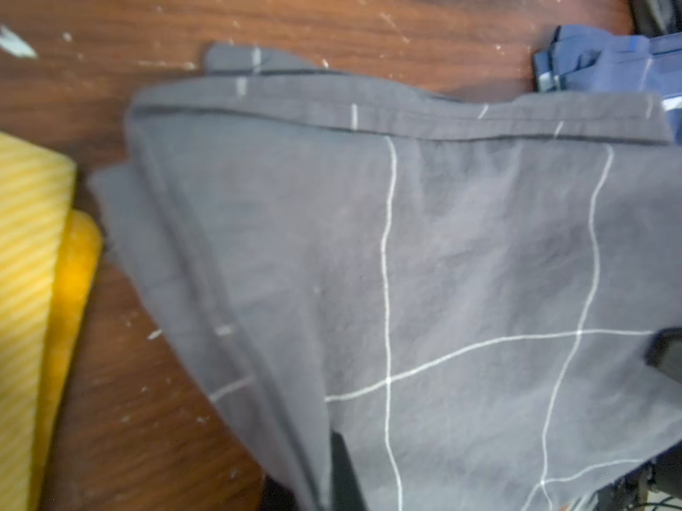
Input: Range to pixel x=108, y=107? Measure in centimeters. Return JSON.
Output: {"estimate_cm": 6.6}
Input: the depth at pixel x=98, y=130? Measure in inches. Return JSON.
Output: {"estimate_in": 2.6}
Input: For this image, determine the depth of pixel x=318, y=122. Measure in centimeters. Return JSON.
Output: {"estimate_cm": 9.3}
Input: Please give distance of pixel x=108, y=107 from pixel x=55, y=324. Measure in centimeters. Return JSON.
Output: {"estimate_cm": 5.0}
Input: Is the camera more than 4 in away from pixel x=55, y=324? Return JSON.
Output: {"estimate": false}
